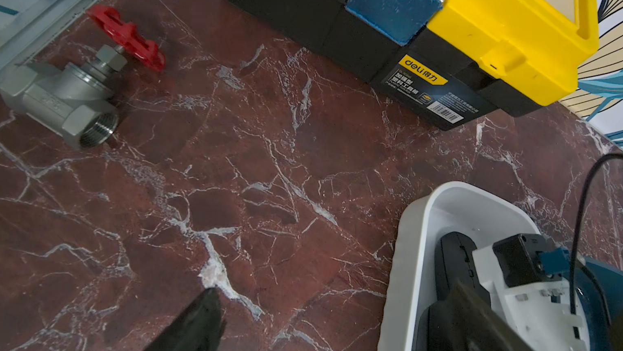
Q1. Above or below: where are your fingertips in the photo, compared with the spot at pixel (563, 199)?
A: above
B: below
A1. B

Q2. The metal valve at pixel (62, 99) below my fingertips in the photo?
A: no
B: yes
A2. A

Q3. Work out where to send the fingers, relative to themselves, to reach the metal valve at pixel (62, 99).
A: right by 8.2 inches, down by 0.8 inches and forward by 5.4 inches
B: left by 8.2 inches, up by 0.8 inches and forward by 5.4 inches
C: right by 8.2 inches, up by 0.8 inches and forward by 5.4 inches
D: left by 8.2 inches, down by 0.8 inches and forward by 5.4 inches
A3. B

